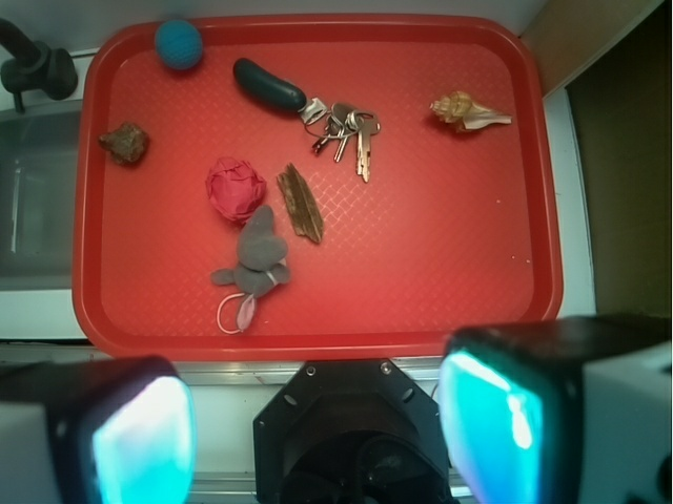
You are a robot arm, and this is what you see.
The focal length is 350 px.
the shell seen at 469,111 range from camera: 11.4 inches
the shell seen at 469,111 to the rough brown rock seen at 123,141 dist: 11.7 inches
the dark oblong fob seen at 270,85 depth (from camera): 11.5 inches
